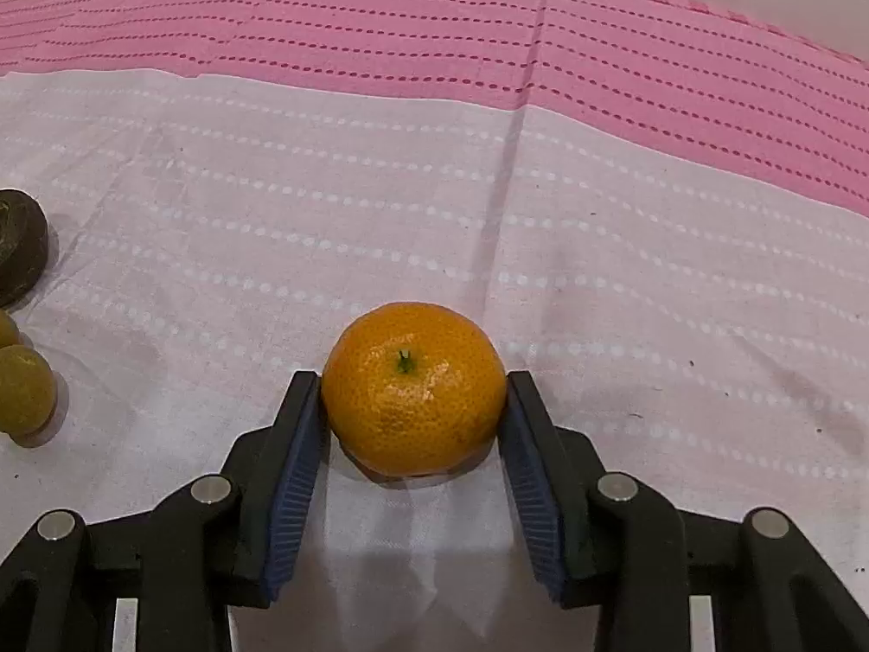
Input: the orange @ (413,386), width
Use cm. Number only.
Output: 3.8
